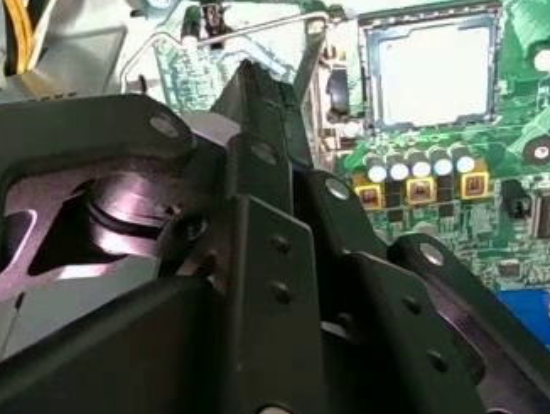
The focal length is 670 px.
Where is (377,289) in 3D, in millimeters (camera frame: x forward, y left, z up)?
(99, -14, -12)

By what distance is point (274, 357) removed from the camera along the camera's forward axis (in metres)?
0.074

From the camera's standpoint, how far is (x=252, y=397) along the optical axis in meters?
0.068

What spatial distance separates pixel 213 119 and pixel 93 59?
83 millimetres

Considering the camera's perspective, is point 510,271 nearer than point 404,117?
No

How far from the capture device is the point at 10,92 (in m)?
0.193

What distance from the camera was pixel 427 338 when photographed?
0.094 meters

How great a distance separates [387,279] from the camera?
0.102 meters

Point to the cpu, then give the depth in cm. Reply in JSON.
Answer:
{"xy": [431, 71], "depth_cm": 21.4}

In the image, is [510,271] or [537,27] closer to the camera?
[537,27]

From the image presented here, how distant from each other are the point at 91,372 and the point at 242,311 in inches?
0.73

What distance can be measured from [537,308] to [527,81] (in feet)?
0.323

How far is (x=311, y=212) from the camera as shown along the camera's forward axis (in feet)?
0.403

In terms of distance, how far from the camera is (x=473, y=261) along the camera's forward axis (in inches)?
10.74

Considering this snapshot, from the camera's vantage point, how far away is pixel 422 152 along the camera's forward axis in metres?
0.237

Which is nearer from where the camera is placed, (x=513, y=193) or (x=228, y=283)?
(x=228, y=283)

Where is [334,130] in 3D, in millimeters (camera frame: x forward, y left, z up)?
(231, -20, 26)

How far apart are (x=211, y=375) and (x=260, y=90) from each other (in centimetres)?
9.5
